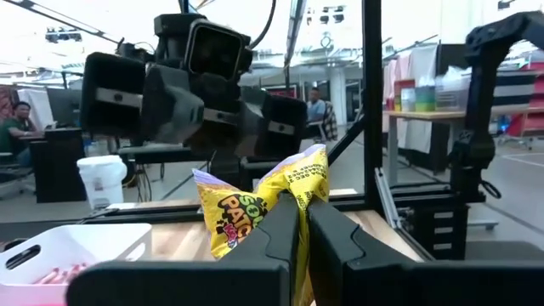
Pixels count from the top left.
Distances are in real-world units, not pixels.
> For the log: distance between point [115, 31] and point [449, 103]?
468.9 centimeters
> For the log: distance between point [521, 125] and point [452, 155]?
569.3 centimeters
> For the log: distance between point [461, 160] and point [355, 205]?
28.3 centimeters
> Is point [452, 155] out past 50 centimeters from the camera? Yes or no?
Yes
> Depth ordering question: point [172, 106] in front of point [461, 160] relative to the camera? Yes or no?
Yes
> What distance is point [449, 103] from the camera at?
208.5 centimeters
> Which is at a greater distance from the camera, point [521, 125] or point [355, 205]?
Point [521, 125]
